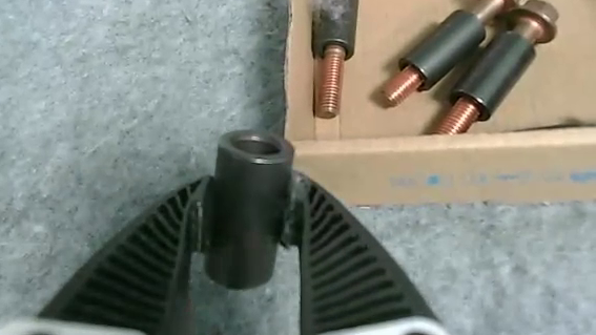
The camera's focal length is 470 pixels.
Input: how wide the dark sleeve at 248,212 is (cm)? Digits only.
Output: 2.3
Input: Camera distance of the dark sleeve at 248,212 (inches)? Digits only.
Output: 4.5
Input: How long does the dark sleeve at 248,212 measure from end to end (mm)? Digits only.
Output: 40
